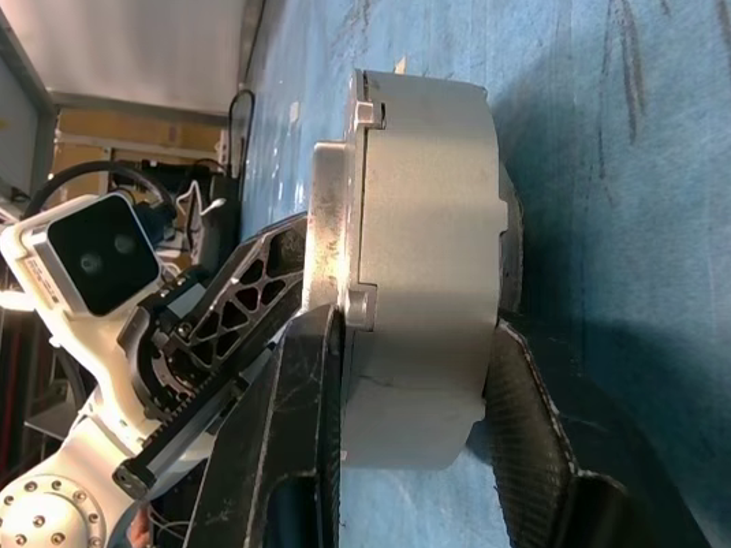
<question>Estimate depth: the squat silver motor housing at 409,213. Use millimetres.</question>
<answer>89</answer>
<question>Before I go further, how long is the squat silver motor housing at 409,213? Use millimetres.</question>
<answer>77</answer>
